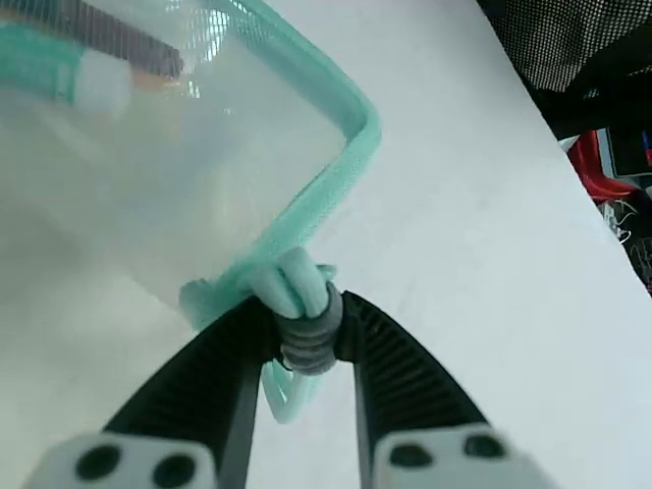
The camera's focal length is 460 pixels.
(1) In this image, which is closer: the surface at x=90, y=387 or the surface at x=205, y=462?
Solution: The surface at x=205, y=462
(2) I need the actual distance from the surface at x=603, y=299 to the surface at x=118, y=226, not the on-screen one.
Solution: 36.2 cm
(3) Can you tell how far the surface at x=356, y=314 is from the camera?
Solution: 12.3 cm
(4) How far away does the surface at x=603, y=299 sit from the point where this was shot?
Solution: 37.2 cm
